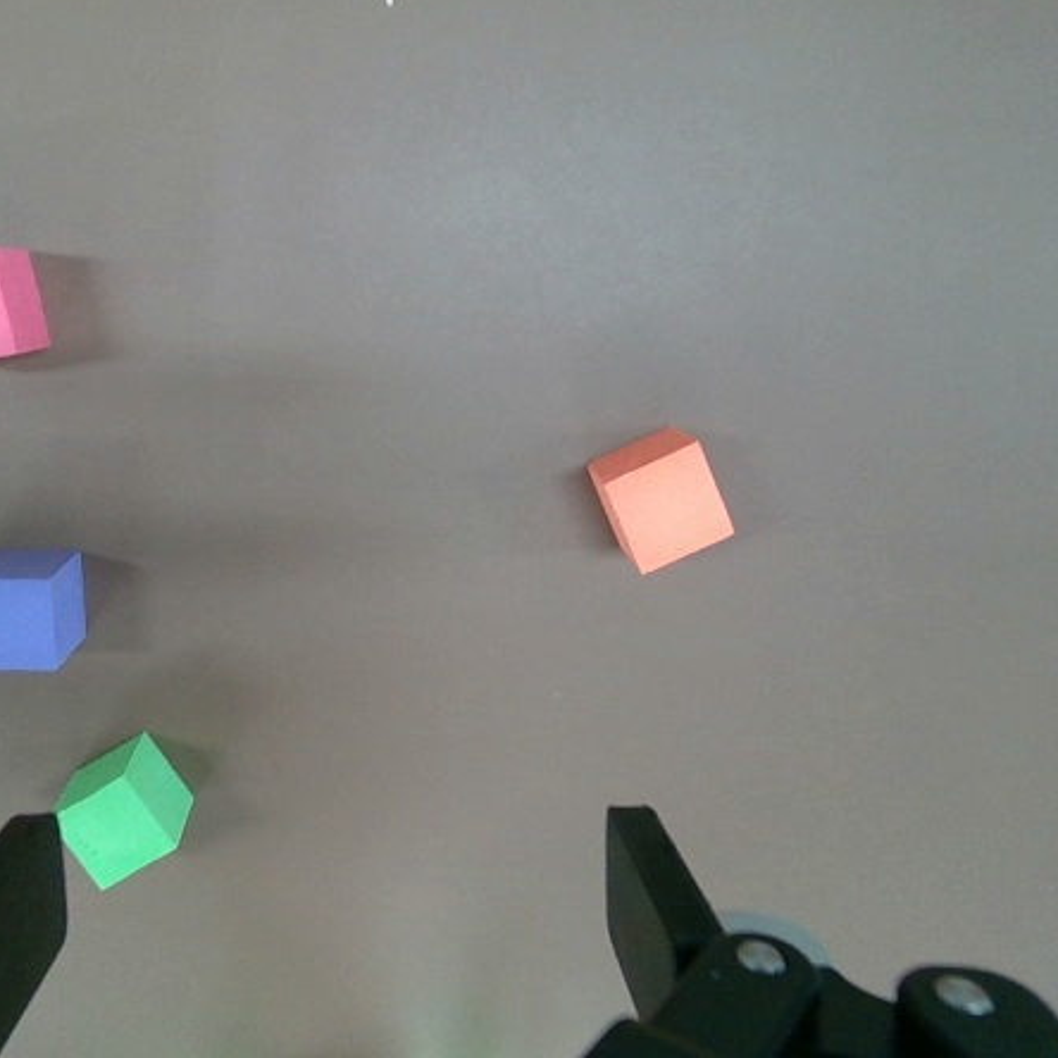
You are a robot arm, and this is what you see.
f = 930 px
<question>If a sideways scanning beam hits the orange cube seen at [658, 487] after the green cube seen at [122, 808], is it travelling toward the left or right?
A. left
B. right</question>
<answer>B.</answer>
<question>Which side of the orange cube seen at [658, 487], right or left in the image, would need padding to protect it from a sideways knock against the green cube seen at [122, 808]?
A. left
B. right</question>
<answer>A.</answer>
